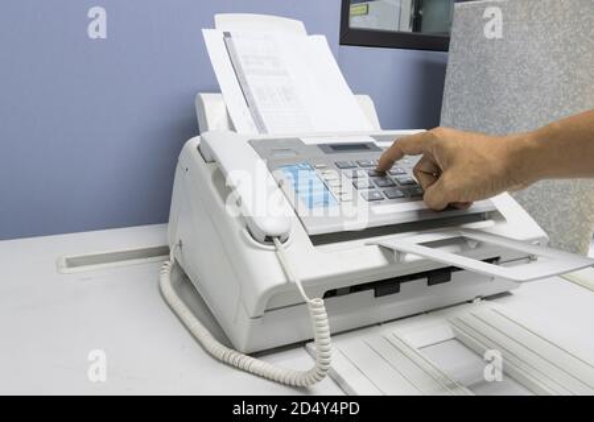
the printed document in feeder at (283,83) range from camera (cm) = 109.4
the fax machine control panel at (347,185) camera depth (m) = 0.921
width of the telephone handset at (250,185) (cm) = 4.6
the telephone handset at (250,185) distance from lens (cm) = 86.2
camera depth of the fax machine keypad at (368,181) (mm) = 942
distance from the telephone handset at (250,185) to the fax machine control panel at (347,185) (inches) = 5.1
